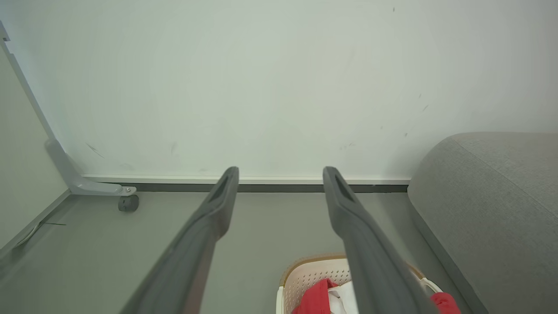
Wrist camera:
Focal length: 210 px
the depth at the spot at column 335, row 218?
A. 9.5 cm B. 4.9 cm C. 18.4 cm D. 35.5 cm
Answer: A
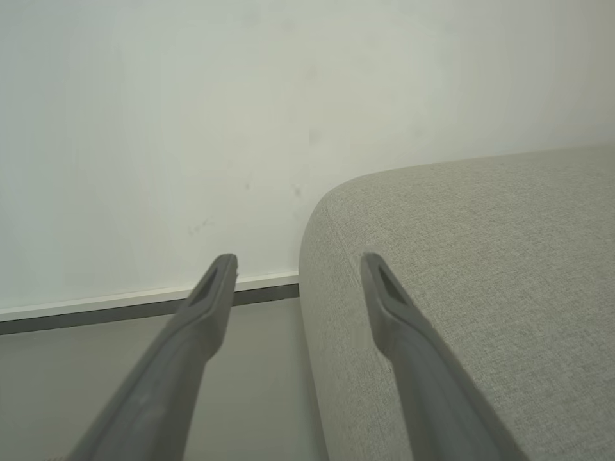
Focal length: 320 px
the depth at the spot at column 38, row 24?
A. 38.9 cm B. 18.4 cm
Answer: A
